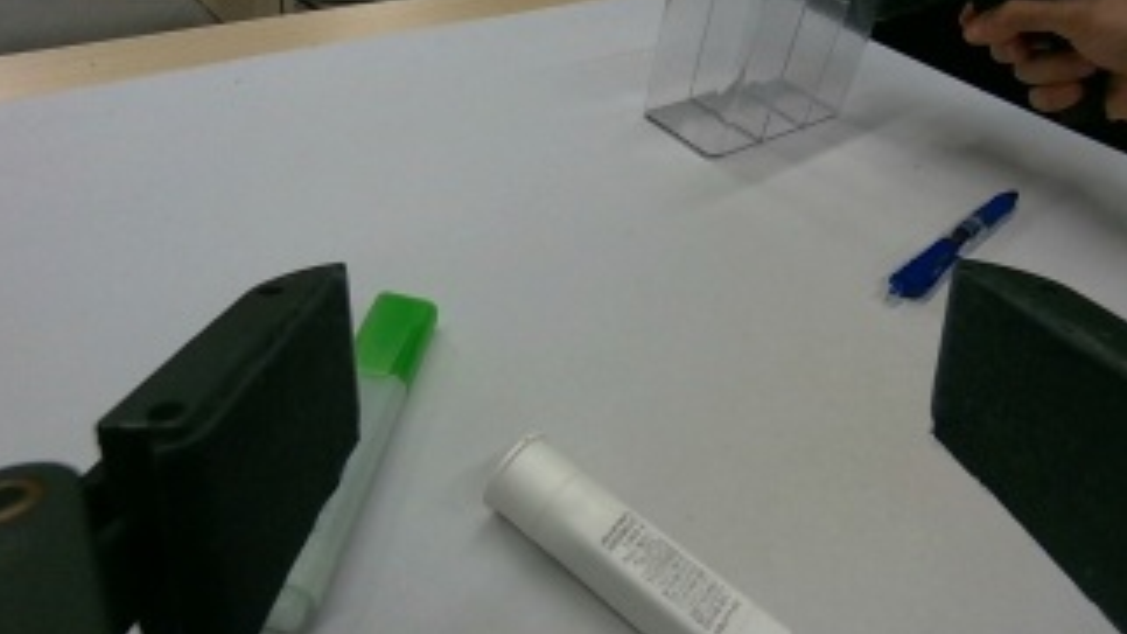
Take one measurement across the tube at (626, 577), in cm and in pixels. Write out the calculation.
Physical size: about 2.4 cm
Opposite edges: (606, 604), (661, 532)
Apparent size = sqrt((661 - 606)^2 + (604 - 532)^2) = 91 px
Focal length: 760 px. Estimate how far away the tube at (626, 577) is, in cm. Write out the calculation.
Distance from the camera = focal length * physical size / apparent size = 760 * 2.4 / 91 = 20.0 cm
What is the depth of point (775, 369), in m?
0.297
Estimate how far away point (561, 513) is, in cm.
20.8
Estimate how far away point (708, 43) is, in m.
0.404
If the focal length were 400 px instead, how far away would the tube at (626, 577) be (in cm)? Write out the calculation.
Distance from the camera = focal length * physical size / apparent size = 400 * 2.4 / 91 = 10.5 cm
